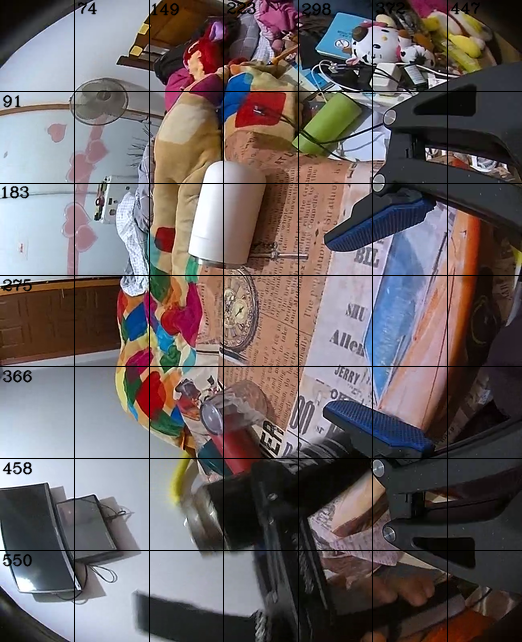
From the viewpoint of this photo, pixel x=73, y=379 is 78in away.
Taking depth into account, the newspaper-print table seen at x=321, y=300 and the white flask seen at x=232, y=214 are 6in apart.
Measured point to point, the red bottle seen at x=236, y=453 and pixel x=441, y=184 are 17in apart.
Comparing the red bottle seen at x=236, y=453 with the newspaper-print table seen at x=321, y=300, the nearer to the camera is the newspaper-print table.
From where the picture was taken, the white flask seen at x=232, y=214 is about 11in away.
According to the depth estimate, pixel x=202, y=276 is 22in from the camera.
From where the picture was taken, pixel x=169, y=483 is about 49in away.
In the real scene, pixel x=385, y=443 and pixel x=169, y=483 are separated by 64in, point to point.
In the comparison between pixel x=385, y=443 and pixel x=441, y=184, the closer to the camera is pixel x=441, y=184.
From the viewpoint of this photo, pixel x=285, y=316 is 13in away.
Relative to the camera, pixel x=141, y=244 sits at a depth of 30in.
